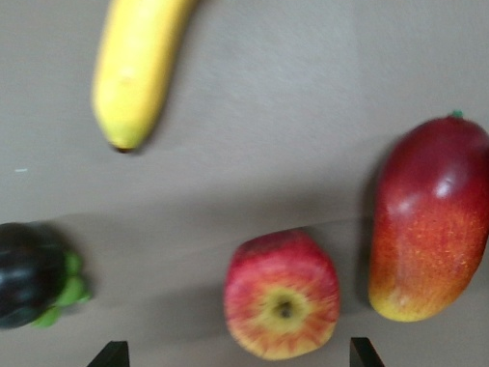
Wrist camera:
end-effector offset to the dark purple fruit at pixel (12, 273): 12.9 cm left; 2.1 cm up; 4.2 cm forward.
end-effector offset to the banana at pixel (141, 52): 5.5 cm left; 13.9 cm up; 4.3 cm forward.
end-effector offset to the apple at pixel (282, 294): 1.9 cm right; 1.4 cm up; 3.0 cm forward.
